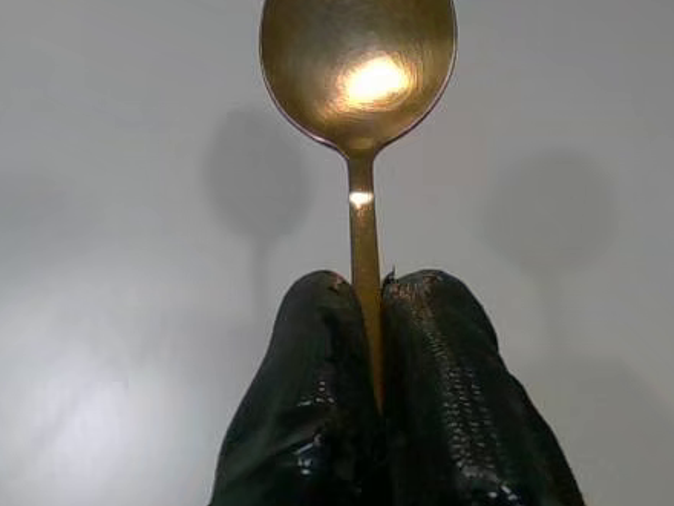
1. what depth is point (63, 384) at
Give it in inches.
about 6.7in
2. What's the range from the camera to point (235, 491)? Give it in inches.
about 2.4in
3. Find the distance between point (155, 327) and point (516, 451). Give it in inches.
about 5.6in
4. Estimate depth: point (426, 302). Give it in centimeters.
about 8.3cm
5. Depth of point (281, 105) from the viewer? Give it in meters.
about 0.117m
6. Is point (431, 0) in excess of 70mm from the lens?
yes
